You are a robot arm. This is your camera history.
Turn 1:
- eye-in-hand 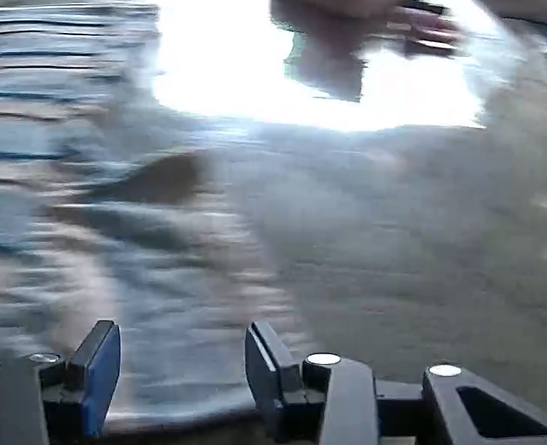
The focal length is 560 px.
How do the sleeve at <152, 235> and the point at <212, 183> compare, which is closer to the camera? The sleeve at <152, 235>
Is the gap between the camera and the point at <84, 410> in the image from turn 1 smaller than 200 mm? Yes
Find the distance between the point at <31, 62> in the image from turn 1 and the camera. Around 357 mm
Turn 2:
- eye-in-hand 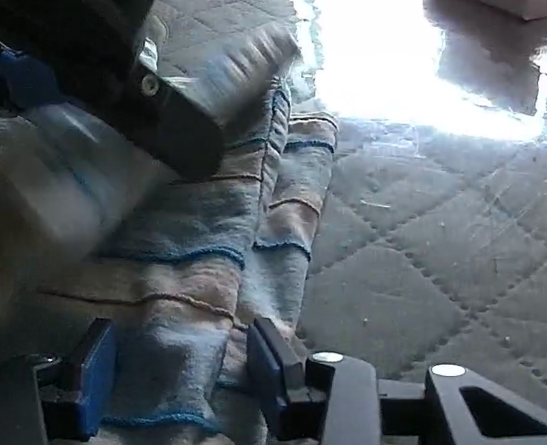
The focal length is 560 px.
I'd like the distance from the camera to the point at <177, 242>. Around 189 mm
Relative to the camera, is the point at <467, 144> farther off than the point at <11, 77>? Yes
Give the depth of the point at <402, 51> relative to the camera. Around 359 mm
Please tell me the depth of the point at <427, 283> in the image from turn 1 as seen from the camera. Around 240 mm
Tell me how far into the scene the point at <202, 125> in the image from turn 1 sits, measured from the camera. Around 318 mm
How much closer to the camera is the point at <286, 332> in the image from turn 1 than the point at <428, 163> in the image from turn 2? 52 mm
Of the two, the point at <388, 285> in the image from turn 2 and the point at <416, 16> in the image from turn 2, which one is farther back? The point at <416, 16> in the image from turn 2
